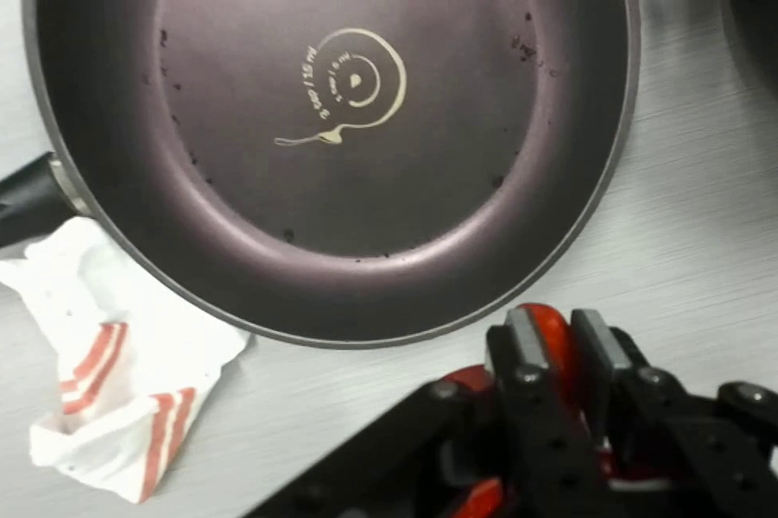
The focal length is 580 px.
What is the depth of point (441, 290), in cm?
37.5
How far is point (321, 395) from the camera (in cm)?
44.0
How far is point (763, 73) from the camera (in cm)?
35.9
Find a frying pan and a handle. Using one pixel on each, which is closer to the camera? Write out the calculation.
Frying pan: pixel (338, 156), depth ≈ 36.5 cm
Handle: pixel (19, 210), depth ≈ 32.2 cm
Depths: 32.2 < 36.5
Answer: handle
